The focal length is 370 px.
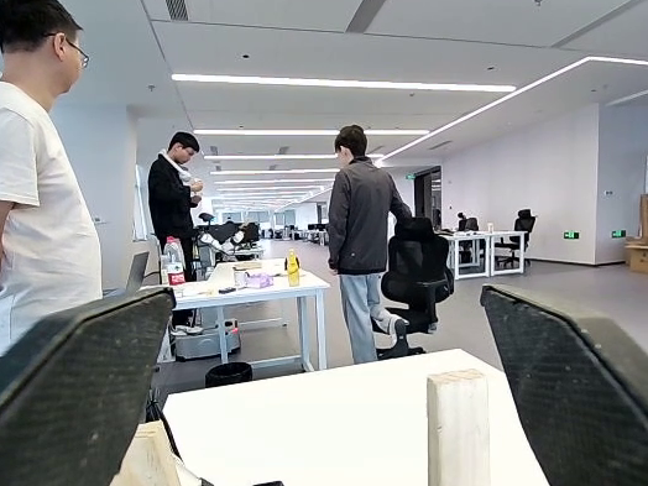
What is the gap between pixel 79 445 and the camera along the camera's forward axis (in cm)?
5.4

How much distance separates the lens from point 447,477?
0.214 metres

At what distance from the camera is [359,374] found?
2.735ft

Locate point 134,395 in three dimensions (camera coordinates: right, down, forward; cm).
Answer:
(-4.1, 3.3, 7.7)

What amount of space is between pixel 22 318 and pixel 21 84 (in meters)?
0.571

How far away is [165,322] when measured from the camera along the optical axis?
96 mm

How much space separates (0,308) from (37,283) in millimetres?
95

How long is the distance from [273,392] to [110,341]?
753 millimetres

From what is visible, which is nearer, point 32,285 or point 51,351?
point 51,351

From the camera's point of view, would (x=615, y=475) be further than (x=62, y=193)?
No

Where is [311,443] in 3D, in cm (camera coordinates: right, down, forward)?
(-2.1, 32.2, 57.8)

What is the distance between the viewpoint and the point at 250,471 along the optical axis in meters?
0.509

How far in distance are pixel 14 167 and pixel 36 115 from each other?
0.487 ft

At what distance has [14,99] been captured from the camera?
87.4cm

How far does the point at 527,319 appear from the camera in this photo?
0.252 feet

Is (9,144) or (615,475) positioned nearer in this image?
(615,475)

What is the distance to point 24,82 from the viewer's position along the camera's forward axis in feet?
3.108
